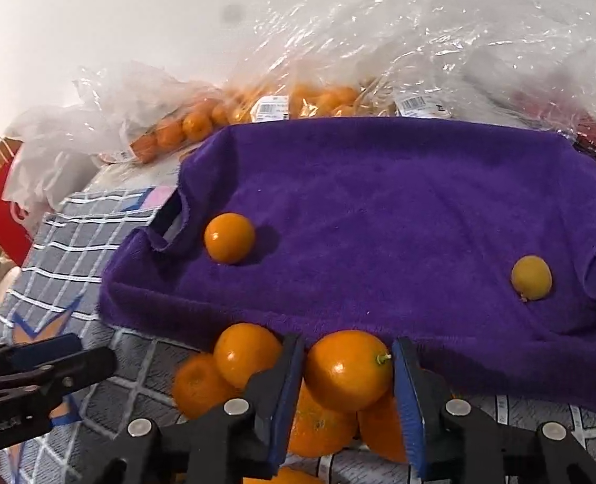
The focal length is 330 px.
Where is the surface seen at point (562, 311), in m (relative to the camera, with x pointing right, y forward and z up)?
(0.150, 0.138, -0.038)

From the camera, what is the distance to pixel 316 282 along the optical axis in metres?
0.199

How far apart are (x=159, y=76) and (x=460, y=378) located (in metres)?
0.419

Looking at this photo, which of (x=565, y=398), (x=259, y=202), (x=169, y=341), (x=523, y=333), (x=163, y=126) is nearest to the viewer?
(x=565, y=398)

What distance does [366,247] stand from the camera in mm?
209

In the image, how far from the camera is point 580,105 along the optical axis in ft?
0.615

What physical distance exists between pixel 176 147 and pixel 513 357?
0.428 m

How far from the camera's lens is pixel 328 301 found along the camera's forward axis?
0.615ft

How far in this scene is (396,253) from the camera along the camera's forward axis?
0.655ft

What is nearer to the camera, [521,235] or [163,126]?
[521,235]

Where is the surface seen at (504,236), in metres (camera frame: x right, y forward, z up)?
(0.137, 0.187, 0.006)

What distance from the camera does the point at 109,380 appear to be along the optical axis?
18.2 centimetres

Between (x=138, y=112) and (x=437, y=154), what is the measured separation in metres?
0.318

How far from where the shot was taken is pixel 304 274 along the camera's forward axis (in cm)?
20.6

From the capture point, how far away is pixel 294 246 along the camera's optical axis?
0.737 ft

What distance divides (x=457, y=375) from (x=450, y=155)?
0.192m

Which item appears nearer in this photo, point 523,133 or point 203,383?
point 203,383

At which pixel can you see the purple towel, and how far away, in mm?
[394,201], 234 mm
